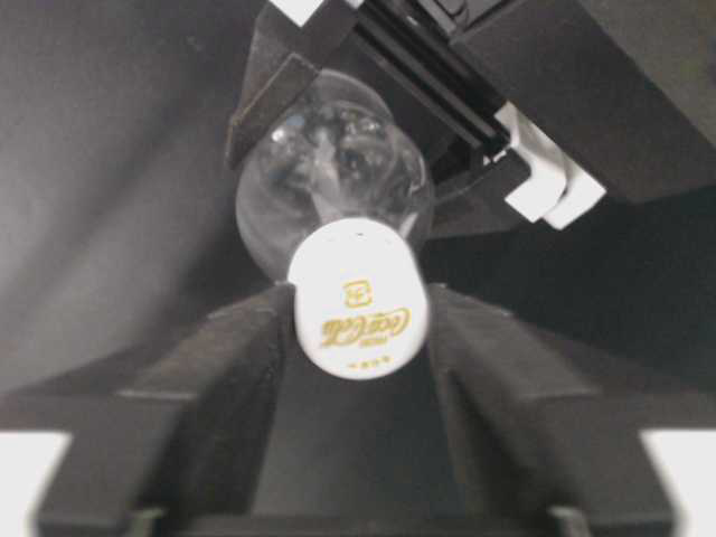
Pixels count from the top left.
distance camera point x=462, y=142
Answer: 27.2 cm
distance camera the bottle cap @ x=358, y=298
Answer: 15.8 cm
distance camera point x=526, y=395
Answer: 9.0 cm
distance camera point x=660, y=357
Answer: 40.7 cm
